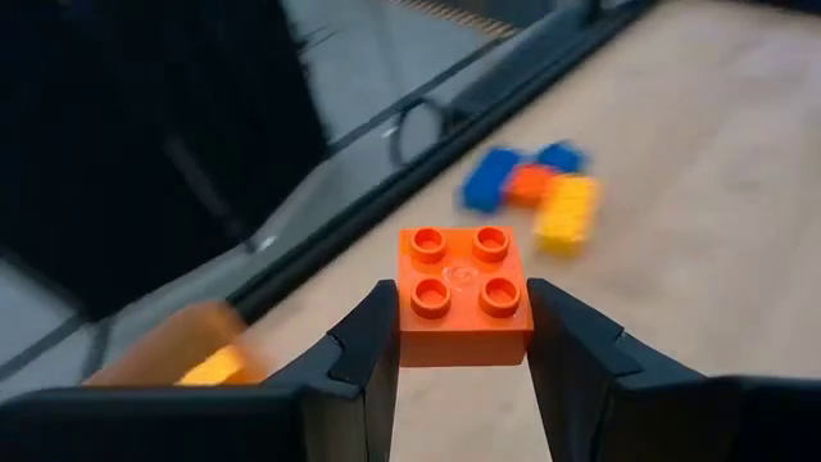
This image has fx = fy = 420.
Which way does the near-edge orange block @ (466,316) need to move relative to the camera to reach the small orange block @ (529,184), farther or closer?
farther
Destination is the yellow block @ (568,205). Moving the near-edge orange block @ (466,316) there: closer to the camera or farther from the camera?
farther
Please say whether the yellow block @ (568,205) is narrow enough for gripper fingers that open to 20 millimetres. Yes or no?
No
